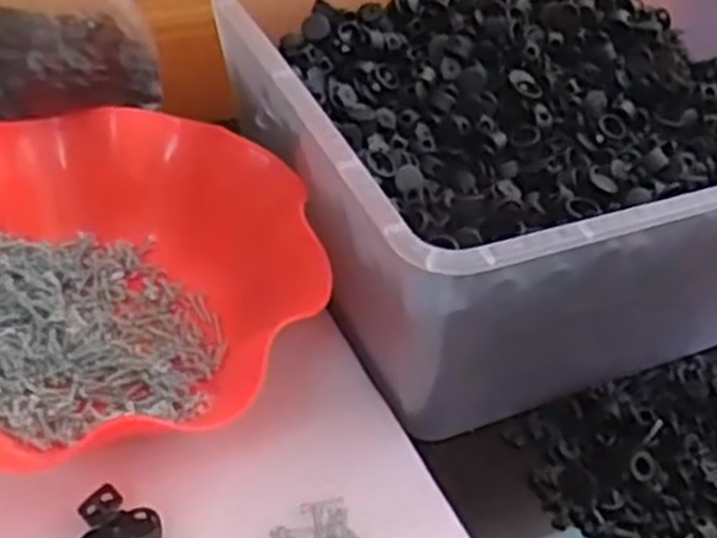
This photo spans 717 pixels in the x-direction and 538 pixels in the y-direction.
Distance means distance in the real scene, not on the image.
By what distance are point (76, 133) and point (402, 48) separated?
7.65 inches

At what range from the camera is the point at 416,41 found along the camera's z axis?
557mm

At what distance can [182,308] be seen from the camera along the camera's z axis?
478 mm

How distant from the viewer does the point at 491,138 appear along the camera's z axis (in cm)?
49.9

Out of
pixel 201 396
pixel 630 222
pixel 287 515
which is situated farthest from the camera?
pixel 201 396

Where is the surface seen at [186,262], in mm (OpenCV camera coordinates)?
(-93, -3, 497)

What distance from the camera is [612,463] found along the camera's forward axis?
1.377 feet

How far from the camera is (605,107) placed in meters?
0.518

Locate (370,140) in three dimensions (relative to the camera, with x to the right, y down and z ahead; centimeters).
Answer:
(0.7, -7.1, 50.7)

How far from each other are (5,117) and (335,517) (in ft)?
0.929

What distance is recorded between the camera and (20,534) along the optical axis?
373mm

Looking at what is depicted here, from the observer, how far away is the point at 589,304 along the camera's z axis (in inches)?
16.08

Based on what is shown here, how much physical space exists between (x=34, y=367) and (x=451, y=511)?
0.682 feet

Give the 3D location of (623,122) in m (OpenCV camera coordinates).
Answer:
(0.150, -0.083, 0.509)

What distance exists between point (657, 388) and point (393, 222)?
20.0cm

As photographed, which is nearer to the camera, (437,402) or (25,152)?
(437,402)

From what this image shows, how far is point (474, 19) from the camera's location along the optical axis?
55.3 cm

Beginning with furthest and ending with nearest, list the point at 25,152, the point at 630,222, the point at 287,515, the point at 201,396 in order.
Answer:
the point at 25,152 > the point at 201,396 > the point at 287,515 > the point at 630,222

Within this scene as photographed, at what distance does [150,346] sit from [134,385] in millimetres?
26

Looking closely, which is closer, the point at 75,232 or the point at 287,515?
the point at 287,515

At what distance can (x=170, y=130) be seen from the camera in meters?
0.501

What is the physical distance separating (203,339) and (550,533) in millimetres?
195
